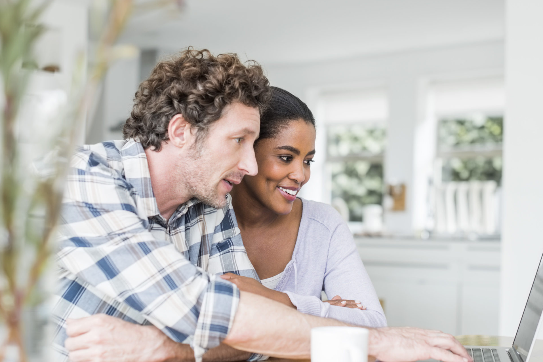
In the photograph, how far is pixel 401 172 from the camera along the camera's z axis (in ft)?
21.4

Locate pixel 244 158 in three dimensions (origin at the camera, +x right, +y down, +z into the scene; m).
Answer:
(-0.06, -0.05, 1.59)

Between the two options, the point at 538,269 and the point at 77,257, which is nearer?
the point at 77,257

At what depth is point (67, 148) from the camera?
484mm

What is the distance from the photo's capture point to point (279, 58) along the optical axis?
7.07 metres

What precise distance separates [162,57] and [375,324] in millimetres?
854

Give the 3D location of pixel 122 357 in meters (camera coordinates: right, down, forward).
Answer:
(-0.25, 0.30, 1.17)

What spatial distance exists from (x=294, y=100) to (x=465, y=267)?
134 inches

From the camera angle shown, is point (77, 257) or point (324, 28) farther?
point (324, 28)

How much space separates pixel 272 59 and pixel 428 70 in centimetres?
167

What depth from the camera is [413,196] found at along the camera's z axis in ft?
21.1

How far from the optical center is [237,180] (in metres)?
1.61

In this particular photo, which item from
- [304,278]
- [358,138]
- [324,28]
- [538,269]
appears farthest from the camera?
[358,138]

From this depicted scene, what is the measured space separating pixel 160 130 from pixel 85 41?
1055 mm

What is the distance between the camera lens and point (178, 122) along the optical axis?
5.06ft

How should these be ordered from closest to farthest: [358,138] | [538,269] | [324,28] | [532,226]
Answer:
[538,269] → [532,226] → [324,28] → [358,138]

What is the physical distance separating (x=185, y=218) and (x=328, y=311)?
0.44m

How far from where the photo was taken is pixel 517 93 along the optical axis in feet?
11.7

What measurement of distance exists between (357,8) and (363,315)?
399 centimetres

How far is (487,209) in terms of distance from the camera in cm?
602

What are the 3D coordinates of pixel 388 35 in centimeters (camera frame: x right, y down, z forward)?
(103, -128, 598)

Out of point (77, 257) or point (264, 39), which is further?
point (264, 39)

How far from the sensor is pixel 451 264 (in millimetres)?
4976
